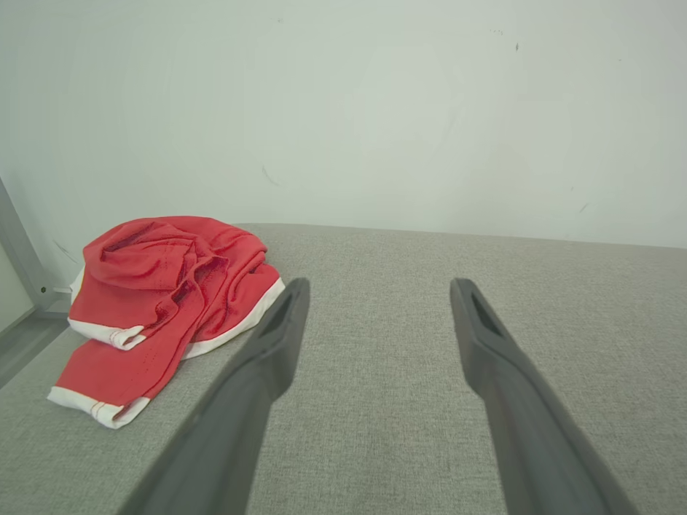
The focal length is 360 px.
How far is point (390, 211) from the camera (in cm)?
62.9
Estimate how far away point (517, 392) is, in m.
0.066
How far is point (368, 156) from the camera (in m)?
0.586
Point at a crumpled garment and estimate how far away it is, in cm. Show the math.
Pixel: (159, 291)
Edges: (63, 369), (242, 229)
Apparent size = √((242 − 63)² + (369 − 229)²) = 227 px
True size ≈ 18.4 cm
Distance = focal length × true size / apparent size = 360 × 18.4 / 227 = 29.2 cm
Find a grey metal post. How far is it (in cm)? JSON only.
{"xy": [5, 232], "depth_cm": 60.8}
